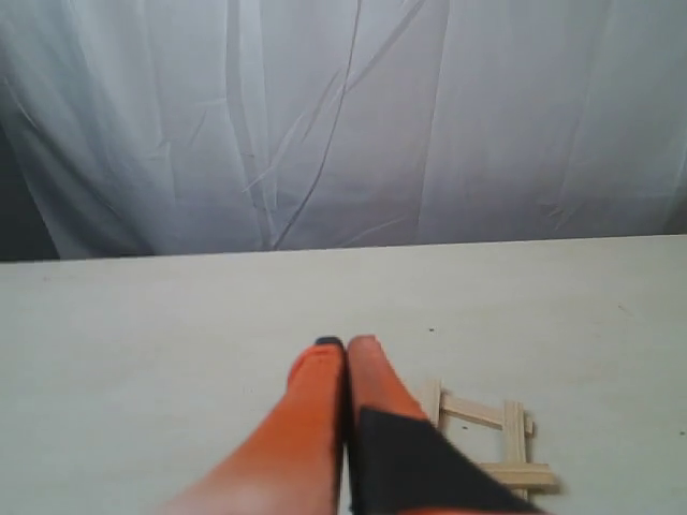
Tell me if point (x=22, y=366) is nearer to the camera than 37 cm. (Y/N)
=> N
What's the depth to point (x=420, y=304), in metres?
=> 0.657 m
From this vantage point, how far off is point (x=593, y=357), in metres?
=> 0.588 m
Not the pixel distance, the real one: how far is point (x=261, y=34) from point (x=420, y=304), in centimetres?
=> 42.9 cm
